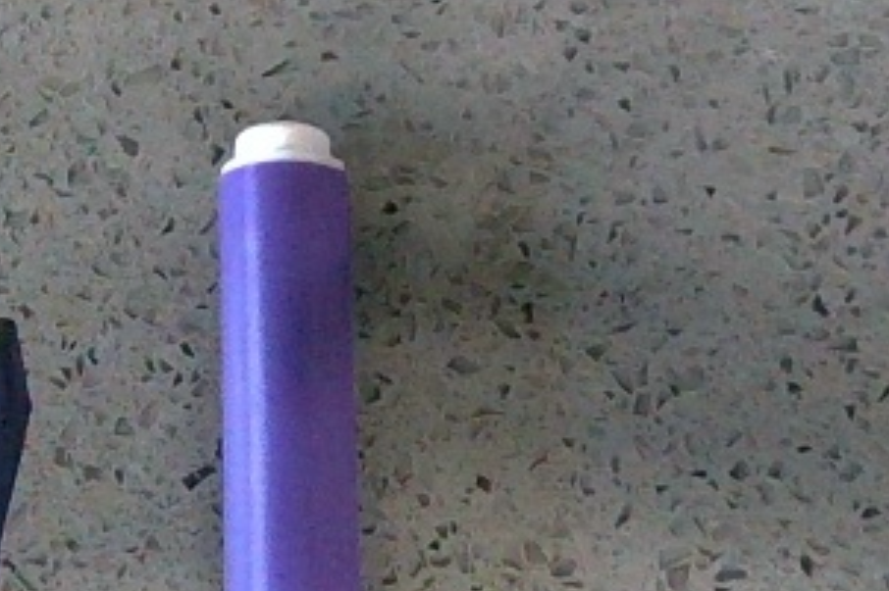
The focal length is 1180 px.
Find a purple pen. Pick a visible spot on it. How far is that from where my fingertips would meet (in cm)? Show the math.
Where the fingertips would meet: at (479, 373), depth ≈ 10.2 cm
Purple pen: at (289, 380), depth ≈ 13.4 cm
Forward = object depth - fingertip depth = 13.4 - 10.2 = 3.2 cm
Right of the fingertips ≈ -1.9 cm
Down from the fingertips ≈ 0.8 cm
Distance = √(forward² + right² + down²) = √(3.2² + (-1.9)² + 0.8²) = 3.8 cm
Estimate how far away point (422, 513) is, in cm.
13.9
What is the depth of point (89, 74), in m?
0.154
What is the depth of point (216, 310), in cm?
14.6
